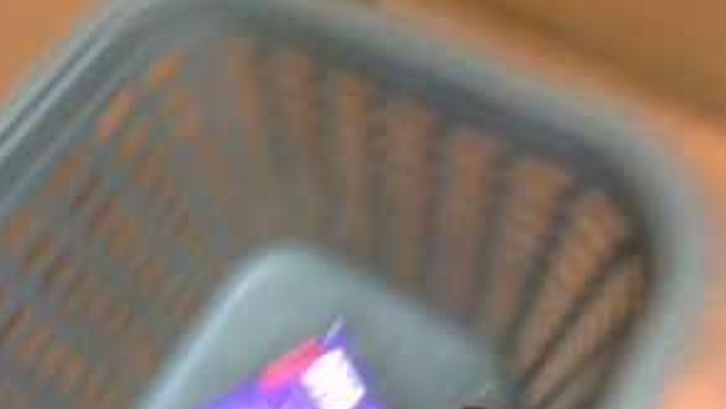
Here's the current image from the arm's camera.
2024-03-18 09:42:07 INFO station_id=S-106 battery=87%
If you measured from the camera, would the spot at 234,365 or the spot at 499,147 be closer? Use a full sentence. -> Out of the spot at 234,365 and the spot at 499,147, closest to the camera is the spot at 499,147.
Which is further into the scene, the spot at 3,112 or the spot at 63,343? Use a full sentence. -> Comparing the spot at 3,112 with the spot at 63,343, the object at greater depth is the spot at 63,343.
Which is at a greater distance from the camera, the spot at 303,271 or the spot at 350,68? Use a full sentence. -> Depth comparison of the spot at 303,271 and the spot at 350,68: the farther is the spot at 303,271.
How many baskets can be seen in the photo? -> Just one
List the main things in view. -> A plastic basket, a shiny packet, an orange-brown surface
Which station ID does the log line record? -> The station ID recorded is S-106.
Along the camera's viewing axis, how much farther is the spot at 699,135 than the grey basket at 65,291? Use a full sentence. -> The depth offset of the spot at 699,135 relative to the grey basket at 65,291 is 22 cm.
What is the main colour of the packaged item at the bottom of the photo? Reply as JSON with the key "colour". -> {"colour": "purple"}
